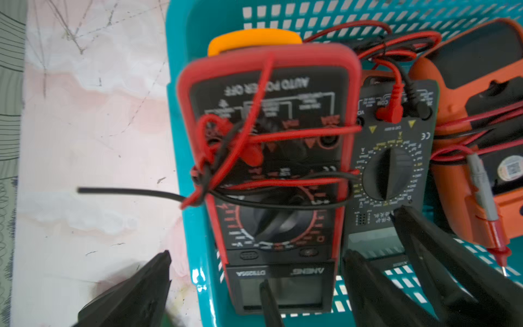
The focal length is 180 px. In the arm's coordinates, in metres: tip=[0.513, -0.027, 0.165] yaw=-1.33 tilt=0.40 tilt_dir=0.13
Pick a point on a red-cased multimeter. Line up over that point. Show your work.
Red-cased multimeter: at (287, 251)
Where the gripper would land: (256, 239)
Offset right in the image ≈ 0.021 m
Offset up in the image ≈ -0.010 m
Image right, in the arm's axes = (cos(yaw), sin(yaw)) = (cos(-1.33), sin(-1.33)) = (0.238, -0.971)
Image up, in the arm's axes = (-sin(yaw), cos(yaw)) = (0.971, 0.238)
Move = offset right × image right + offset up × image up = 0.021 × (0.238, -0.971) + (-0.010) × (0.971, 0.238) = (-0.005, -0.023) m
New position = tip + move = (0.513, -0.027) + (-0.005, -0.023) = (0.508, -0.050) m
Length of the move = √((-0.005)² + (-0.023)²) = 0.024 m
Already lined up (within 0.02 m)? 0.024 ≥ 0.02, so no
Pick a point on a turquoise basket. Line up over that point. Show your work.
Turquoise basket: at (198, 21)
Where the gripper would land: (256, 239)
Offset right in the image ≈ -0.039 m
Offset up in the image ≈ 0.138 m
Image right, in the arm's axes = (cos(yaw), sin(yaw)) = (cos(-1.33), sin(-1.33)) = (0.238, -0.971)
Image up, in the arm's axes = (-sin(yaw), cos(yaw)) = (0.971, 0.238)
Move = offset right × image right + offset up × image up = -0.039 × (0.238, -0.971) + 0.138 × (0.971, 0.238) = (0.125, 0.071) m
New position = tip + move = (0.513, -0.027) + (0.125, 0.071) = (0.638, 0.044) m
Length of the move = √(0.125² + 0.071²) = 0.144 m
Already lined up (within 0.02 m)? 0.144 ≥ 0.02, so no
